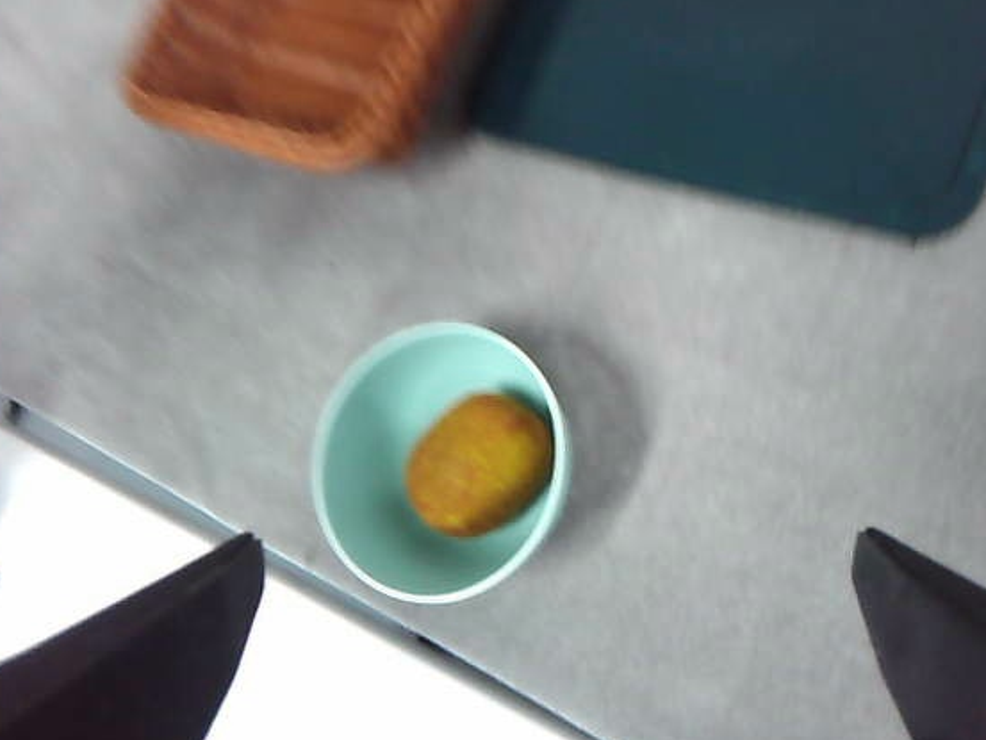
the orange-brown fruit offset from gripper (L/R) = 0.03 metres to the left
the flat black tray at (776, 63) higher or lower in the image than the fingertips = higher
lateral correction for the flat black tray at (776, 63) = 0.11 metres to the right
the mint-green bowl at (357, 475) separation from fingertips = 0.27 metres
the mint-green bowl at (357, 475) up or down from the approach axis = down
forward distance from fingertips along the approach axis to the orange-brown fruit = 0.21 metres
